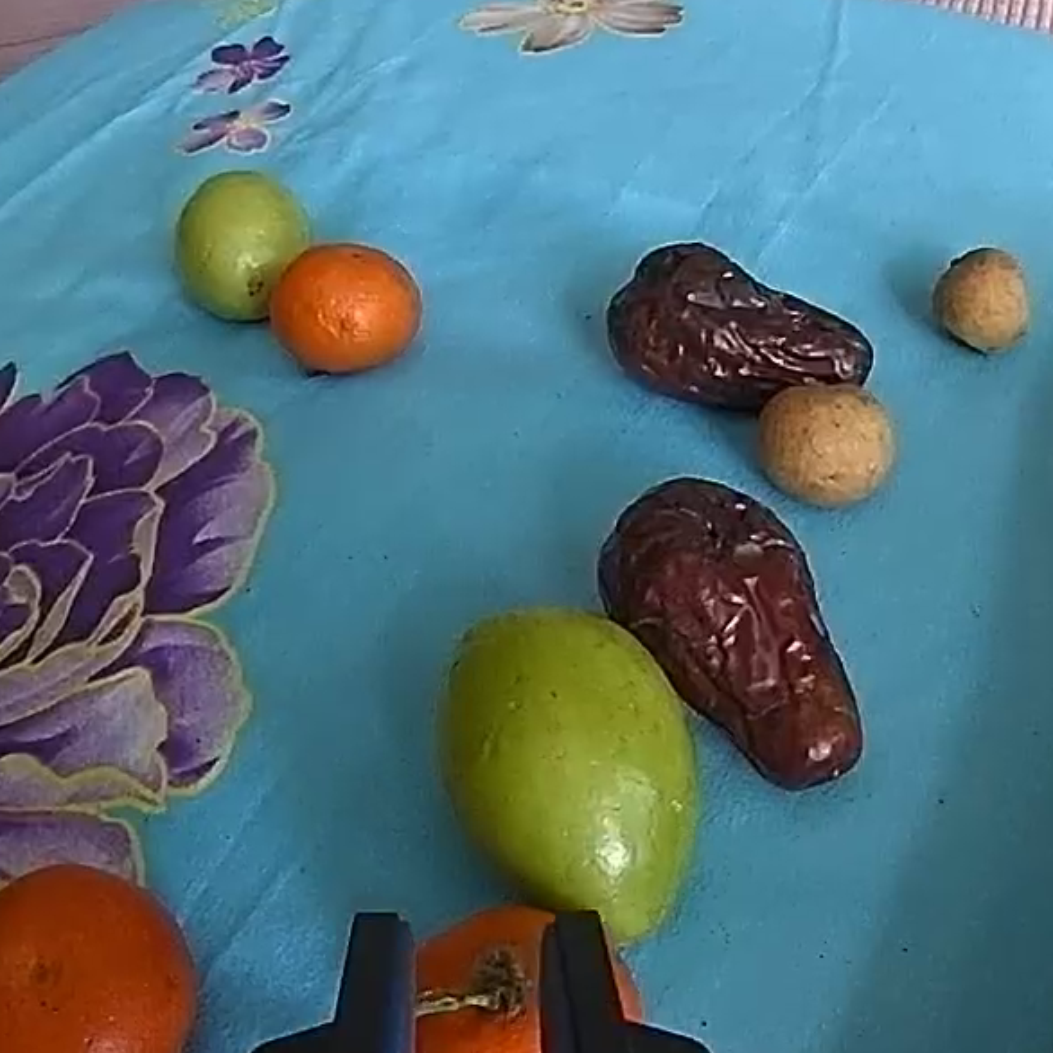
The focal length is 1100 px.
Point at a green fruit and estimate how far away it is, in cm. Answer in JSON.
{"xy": [570, 768], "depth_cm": 15.1}
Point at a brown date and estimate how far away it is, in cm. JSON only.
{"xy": [735, 628], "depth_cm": 16.5}
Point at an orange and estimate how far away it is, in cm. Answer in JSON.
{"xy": [493, 1046], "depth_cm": 13.1}
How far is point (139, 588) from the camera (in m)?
0.223
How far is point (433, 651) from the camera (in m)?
0.199
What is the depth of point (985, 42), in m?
0.306
